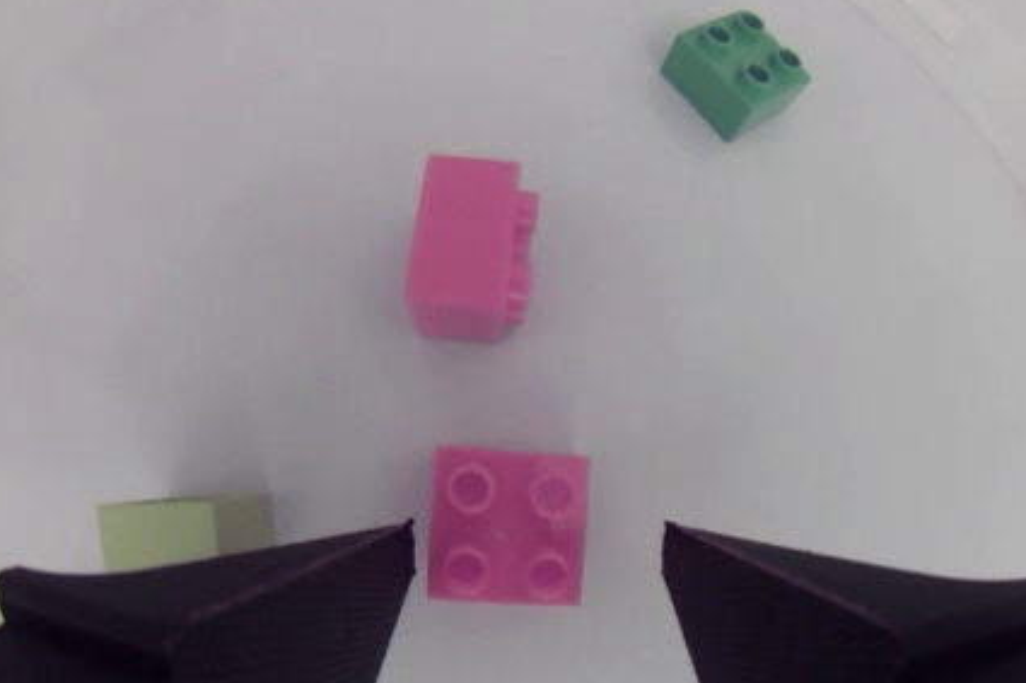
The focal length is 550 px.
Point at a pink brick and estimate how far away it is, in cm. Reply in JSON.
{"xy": [508, 524], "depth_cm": 10.6}
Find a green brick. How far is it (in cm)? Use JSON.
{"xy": [739, 68], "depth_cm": 12.6}
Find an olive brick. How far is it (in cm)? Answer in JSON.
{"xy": [189, 529], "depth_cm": 8.7}
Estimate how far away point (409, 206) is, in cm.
13.1
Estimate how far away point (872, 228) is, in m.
0.149
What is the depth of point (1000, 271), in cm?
15.7
